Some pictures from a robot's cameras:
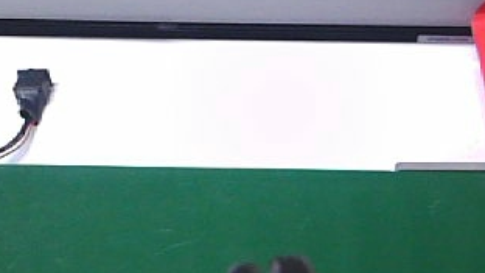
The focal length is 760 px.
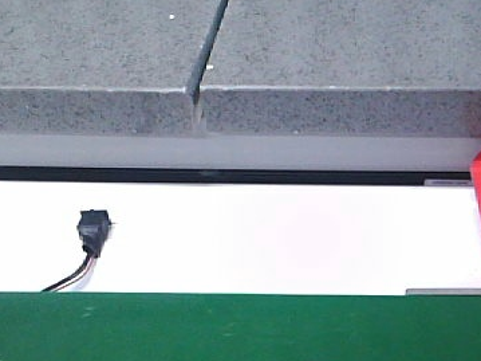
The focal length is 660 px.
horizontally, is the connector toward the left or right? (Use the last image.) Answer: left
